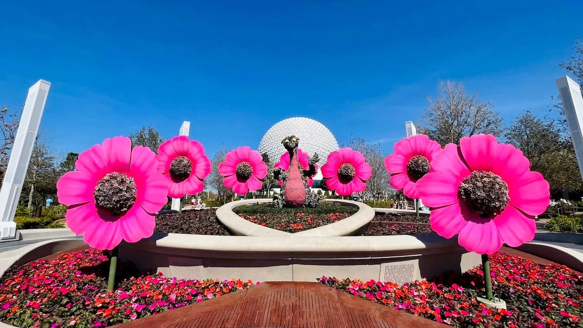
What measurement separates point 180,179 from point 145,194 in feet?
9.56

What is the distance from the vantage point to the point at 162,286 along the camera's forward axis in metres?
3.87

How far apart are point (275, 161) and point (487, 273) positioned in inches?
1539

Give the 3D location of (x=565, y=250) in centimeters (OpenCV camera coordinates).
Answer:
(584, 183, 558)

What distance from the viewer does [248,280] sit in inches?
153

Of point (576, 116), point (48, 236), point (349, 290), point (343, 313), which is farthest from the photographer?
point (48, 236)

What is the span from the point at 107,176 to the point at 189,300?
2005 millimetres

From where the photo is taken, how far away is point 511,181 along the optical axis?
3.26 meters

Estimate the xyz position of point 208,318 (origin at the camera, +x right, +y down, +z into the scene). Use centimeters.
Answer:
(-94, 174, 295)

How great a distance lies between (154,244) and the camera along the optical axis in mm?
4066

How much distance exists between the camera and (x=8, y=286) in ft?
13.7

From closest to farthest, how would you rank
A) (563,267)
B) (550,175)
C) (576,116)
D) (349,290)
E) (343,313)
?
(343,313)
(349,290)
(563,267)
(576,116)
(550,175)

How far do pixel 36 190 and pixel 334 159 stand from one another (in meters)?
33.0

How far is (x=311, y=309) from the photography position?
307 centimetres

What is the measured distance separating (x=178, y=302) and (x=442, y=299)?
3.55 m

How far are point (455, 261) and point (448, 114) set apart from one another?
24.0 meters

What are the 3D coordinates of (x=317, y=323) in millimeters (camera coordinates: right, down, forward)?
(275, 1692, 2773)

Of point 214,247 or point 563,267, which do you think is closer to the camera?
point 214,247

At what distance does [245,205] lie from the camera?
8906 millimetres

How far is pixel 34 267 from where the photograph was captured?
5.18 metres

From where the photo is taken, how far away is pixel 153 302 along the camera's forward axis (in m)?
3.46

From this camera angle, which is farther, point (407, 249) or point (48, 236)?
point (48, 236)

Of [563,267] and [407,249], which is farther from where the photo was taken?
[563,267]
